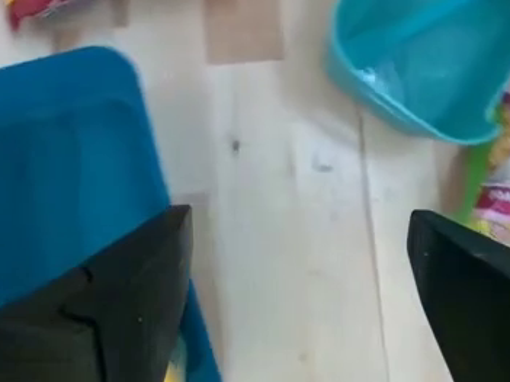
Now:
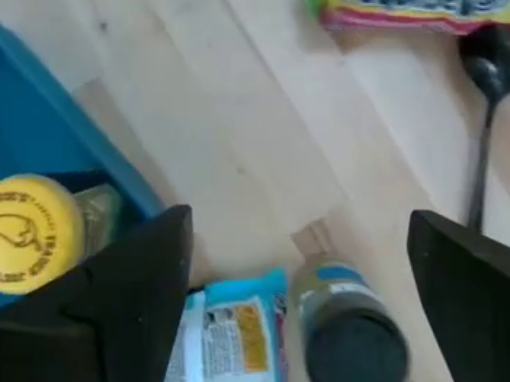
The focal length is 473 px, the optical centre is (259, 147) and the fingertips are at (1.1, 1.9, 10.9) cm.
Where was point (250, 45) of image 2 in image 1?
[368, 235]
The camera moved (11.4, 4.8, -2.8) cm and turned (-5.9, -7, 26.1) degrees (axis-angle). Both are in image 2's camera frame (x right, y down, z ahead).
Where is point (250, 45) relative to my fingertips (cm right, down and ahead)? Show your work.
In image 1: (368, 235)
Lens distortion: small
With the camera's turn undone = (368, 235) rotated by (5.9, 7, -26.1) degrees = (446, 118)
Shift in x = 446 − 250 = 196 px
Pixels from centre = 446 − 259 = 187 px
Depth = (focal length × move right − pixels from centre × move ahead) / shift = (473 × 11.4 − 187 × (-2.8)) / 196 = (5392.2 − (-523.6)) / 196 = 5915.8 / 196 = 30.2 cm
Right of the camera = (x − centre x) × depth / focal length = (250 − 259) × 30.2 / 473 = -0.6 cm
Down from the camera = (y − centre y) × depth / focal length = (45 − 147) × 30.2 / 473 = -6.5 cm
From the fingertips = (right, down, depth) − fingertips = (-0.6, -6.5, 30.2) − (1.1, 1.9, 10.9) = (-1.7, -8.4, 19.3) cm
Between the fingers? no
